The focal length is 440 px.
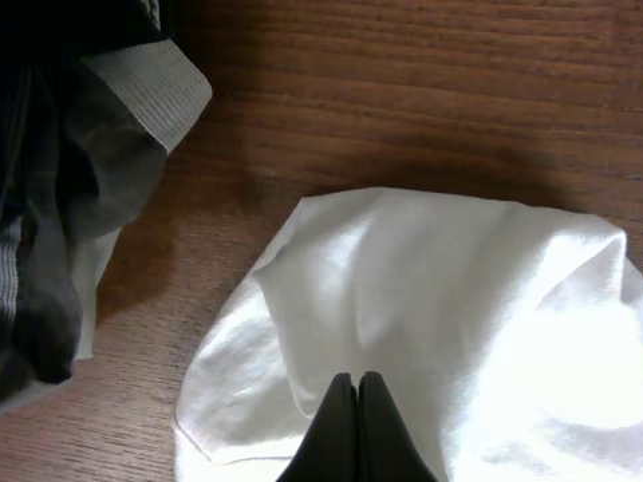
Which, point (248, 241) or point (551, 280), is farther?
point (248, 241)

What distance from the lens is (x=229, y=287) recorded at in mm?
162

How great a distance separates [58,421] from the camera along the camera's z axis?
7.61 inches

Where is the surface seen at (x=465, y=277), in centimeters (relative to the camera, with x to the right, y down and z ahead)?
(4.1, 1.0, 12.0)

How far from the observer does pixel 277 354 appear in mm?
151

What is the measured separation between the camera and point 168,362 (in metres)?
0.175

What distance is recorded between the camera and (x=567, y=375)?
4.74 inches

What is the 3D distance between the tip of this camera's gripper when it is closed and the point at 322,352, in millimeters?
38

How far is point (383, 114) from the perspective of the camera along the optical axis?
0.449 feet

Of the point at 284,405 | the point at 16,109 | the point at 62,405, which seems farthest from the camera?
the point at 62,405

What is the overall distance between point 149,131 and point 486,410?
0.122m

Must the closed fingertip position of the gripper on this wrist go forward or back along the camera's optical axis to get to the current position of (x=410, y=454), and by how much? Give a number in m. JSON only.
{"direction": "back", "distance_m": 0.034}

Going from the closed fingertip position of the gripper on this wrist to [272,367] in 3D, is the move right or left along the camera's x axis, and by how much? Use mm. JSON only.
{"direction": "left", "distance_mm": 25}

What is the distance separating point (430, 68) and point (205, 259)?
0.101 m

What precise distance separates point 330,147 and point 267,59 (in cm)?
3.5

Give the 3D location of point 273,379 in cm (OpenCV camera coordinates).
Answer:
(-1.6, 4.8, 15.1)

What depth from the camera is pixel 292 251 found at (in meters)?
0.137

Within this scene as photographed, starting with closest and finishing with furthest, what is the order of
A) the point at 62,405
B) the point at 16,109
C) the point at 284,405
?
the point at 16,109 → the point at 284,405 → the point at 62,405

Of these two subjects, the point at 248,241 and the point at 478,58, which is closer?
the point at 478,58

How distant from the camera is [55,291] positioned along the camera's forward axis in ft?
0.407

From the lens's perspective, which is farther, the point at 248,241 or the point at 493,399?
the point at 248,241

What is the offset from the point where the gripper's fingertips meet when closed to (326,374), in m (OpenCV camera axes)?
(-0.007, 0.006, 0.037)

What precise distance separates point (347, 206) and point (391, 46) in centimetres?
5.1

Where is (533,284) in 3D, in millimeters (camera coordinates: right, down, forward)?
(57, 12, 112)

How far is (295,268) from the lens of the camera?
0.134 meters
